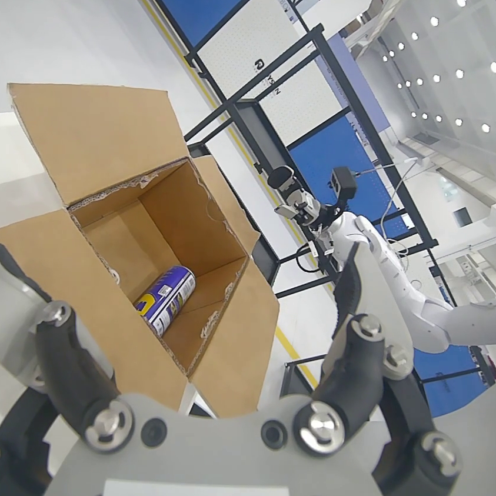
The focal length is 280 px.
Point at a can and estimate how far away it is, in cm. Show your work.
Position in the image: (162, 301)
Edge pixels: (152, 284), (180, 308)
Apparent span = sqrt((180 - 152)^2 + (308 - 284)^2) = 37 px
Actual span: about 6.2 cm
Distance = focal length * actual span / apparent span = 280 * 6.2 / 37 = 46.9 cm
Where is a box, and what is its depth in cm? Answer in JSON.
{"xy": [144, 209], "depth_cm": 60.5}
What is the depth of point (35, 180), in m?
0.44
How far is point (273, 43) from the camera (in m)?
2.66
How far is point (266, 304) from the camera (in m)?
0.53
